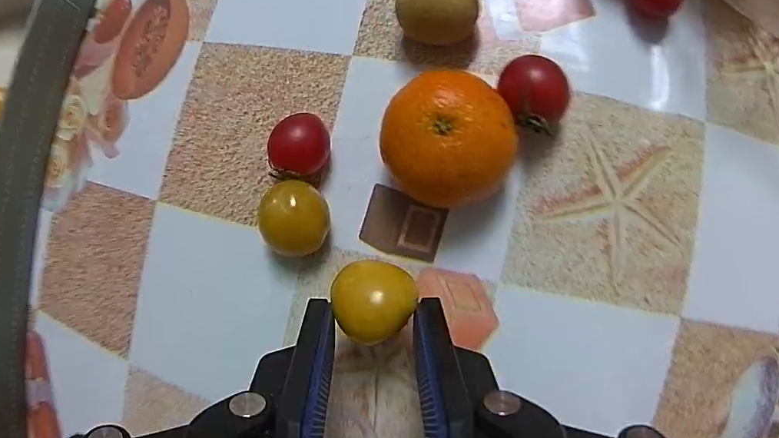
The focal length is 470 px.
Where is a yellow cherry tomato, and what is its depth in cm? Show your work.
Location: (373, 298)
Endpoints: (341, 329), (402, 268)
Span in pixels = √((402 − 341)² + (329 − 268)²) = 86 px
True span ≈ 2.2 cm
Distance from the camera = focal length × true span ÷ span in pixels = 470 × 2.2 ÷ 86 = 12.0 cm
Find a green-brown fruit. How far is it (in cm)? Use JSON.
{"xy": [437, 8], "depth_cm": 13.5}
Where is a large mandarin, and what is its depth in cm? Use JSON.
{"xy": [449, 137], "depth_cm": 11.9}
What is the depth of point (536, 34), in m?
0.148
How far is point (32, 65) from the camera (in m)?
0.167
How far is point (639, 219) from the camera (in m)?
0.133
